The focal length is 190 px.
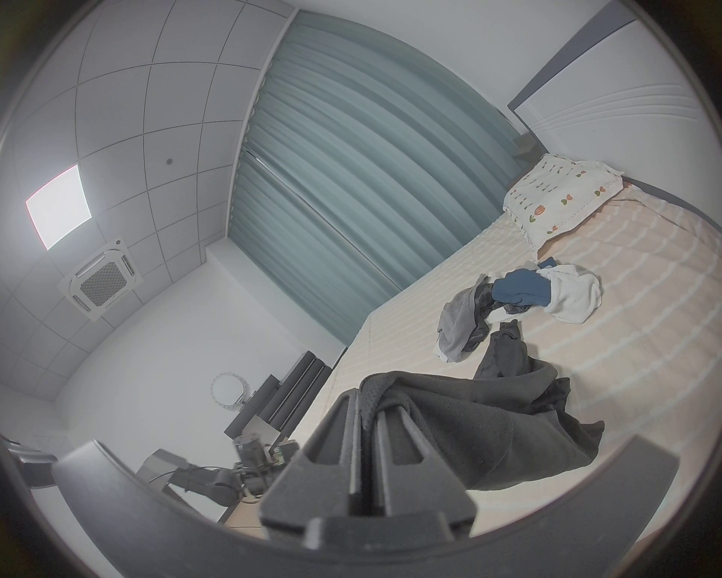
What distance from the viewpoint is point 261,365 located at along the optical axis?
266.4 centimetres

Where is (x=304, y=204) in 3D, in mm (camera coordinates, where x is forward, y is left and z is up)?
(1965, 603, 916)

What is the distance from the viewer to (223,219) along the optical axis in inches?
102.73

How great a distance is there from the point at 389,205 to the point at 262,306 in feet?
7.739

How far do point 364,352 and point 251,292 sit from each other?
2325 millimetres

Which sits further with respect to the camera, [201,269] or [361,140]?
[201,269]

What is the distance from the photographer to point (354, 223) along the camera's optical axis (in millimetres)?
1851

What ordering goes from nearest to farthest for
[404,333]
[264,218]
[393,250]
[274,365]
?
[404,333] < [393,250] < [264,218] < [274,365]

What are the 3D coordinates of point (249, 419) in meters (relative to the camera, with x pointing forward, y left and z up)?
(1.957, 1.391, -1.626)

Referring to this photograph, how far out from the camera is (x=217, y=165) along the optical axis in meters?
1.769

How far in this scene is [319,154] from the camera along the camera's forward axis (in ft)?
5.157

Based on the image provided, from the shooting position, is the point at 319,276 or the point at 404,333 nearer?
the point at 404,333

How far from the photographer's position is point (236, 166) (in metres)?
1.992

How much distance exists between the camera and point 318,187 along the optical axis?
1777mm

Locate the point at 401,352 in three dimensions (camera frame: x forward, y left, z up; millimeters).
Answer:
(909, -202, -305)

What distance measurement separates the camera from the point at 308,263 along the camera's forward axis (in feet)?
8.045

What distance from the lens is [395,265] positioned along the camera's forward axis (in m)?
1.916

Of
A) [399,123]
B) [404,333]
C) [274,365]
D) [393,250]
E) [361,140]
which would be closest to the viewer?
[404,333]

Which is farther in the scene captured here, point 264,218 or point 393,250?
point 264,218

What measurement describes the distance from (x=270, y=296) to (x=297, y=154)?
2111 mm

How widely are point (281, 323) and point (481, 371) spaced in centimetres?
289.6

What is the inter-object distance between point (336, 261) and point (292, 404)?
2.007 metres

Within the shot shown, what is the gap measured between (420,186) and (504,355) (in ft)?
4.640
